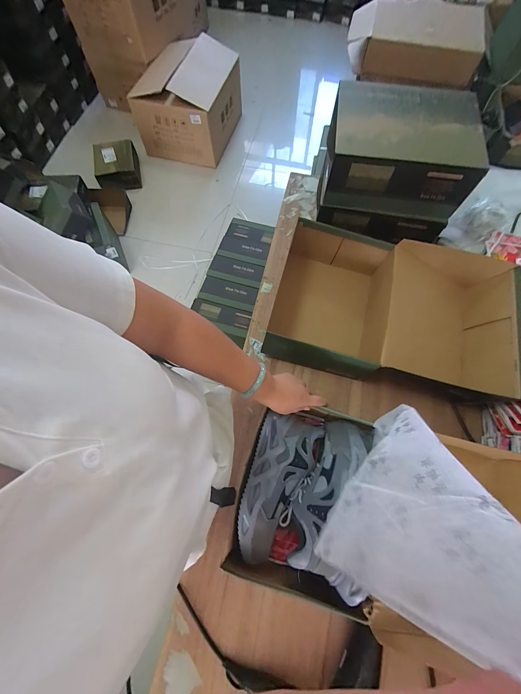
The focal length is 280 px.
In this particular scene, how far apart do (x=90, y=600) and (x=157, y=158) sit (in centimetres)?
263.2

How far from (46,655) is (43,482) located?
0.08 m

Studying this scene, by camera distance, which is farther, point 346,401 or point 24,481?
point 346,401

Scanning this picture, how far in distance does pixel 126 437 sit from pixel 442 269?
2.687ft

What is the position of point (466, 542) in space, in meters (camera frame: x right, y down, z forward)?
(0.175, 0.167, 0.229)

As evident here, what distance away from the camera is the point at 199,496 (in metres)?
0.28

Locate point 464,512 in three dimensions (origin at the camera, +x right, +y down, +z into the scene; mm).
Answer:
(191, 156, 253)

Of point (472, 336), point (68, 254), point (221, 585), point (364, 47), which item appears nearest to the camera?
point (68, 254)

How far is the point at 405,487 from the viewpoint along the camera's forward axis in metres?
0.31

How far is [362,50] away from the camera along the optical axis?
40.30 inches

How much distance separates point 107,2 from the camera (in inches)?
67.76

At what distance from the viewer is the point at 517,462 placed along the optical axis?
528mm

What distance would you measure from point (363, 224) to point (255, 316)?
0.38 metres

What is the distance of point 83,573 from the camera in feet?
0.52

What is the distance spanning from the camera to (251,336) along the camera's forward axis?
73.8 cm

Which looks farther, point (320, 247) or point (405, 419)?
point (320, 247)

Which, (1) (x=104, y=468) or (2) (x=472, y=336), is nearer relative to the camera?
(1) (x=104, y=468)

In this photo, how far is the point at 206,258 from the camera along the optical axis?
173.4cm

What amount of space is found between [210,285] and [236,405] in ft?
2.83

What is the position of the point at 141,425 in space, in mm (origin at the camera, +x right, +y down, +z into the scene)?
(-94, 63, 219)

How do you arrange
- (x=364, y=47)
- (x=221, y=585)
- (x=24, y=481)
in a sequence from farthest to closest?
(x=364, y=47), (x=221, y=585), (x=24, y=481)

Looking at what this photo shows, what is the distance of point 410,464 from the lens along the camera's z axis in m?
0.33

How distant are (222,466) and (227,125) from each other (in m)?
2.67
